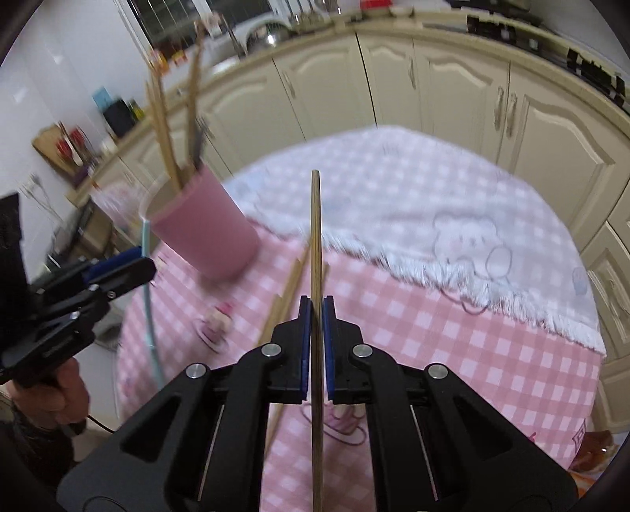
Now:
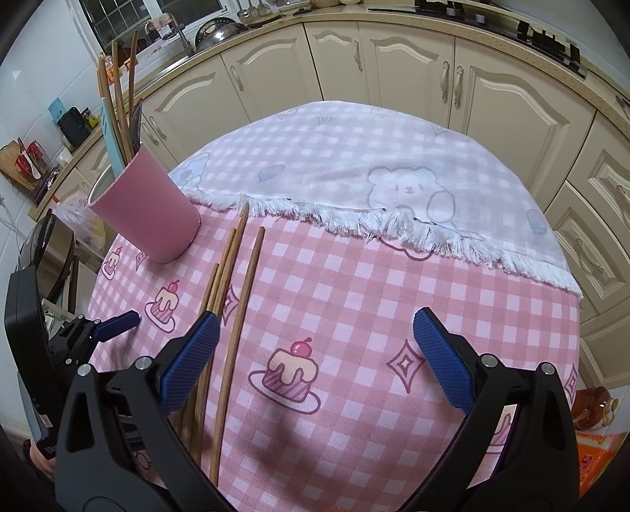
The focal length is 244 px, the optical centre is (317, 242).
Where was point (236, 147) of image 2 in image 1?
[297, 168]
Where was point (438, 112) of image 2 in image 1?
[489, 140]
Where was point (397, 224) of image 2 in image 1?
[459, 278]
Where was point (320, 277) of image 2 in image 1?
[382, 322]
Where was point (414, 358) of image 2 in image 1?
hidden
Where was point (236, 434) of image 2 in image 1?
[280, 457]
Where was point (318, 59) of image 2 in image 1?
[371, 72]
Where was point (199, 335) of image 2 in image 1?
on the gripper
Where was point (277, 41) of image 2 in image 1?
[330, 50]
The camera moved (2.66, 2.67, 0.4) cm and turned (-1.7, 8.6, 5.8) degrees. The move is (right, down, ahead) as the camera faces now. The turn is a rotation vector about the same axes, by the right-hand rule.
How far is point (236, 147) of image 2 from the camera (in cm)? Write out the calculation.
In image 1: (297, 168)
Lens distortion: too large to triangulate
Estimated depth ≈ 30.7 cm
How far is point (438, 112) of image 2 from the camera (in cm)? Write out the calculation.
In image 1: (489, 140)
Lens distortion: too large to triangulate
Estimated depth ≈ 63.5 cm
